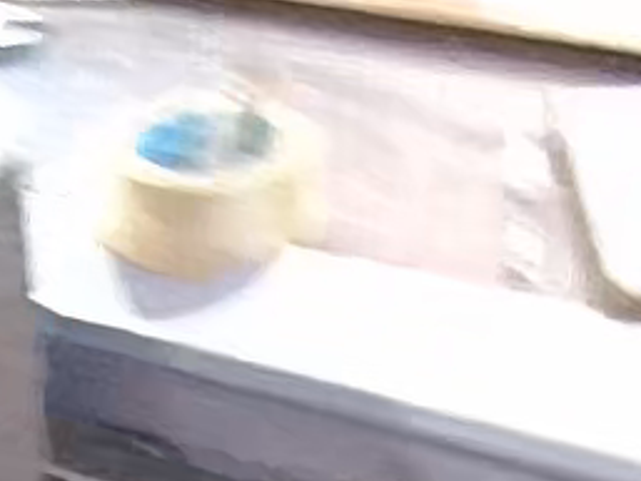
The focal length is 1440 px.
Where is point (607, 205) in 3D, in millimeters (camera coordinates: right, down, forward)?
(144, -17, 733)

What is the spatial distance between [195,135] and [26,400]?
0.731ft

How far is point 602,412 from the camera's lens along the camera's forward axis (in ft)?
1.923

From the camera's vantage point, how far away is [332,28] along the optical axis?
1051 mm

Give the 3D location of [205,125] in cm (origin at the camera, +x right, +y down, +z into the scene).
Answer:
(-5.9, -5.8, 74.1)

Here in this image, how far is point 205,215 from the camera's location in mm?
687

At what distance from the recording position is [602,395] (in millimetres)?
594

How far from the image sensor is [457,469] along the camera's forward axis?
570 millimetres

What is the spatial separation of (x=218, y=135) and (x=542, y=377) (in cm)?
22.5

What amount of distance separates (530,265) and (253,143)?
154mm

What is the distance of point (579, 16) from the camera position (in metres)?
1.092

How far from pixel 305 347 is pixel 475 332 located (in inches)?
2.92

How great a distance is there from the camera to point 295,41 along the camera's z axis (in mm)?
1026

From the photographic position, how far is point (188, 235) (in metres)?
0.684

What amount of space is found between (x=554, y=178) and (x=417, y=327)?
0.160 metres

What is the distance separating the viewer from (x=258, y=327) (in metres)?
0.640

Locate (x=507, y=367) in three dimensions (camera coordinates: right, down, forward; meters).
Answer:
(0.079, 0.054, 0.611)
